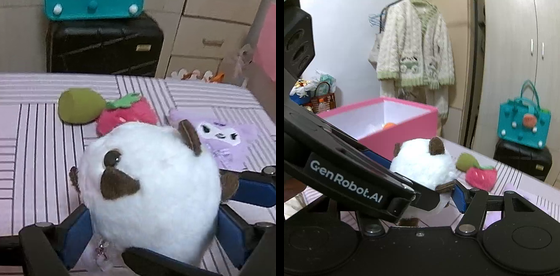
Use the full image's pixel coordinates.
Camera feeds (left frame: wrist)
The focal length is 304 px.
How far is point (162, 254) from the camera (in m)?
0.123
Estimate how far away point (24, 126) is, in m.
0.300
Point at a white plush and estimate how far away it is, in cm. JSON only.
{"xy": [152, 189], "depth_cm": 12.0}
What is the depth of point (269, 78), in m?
1.075
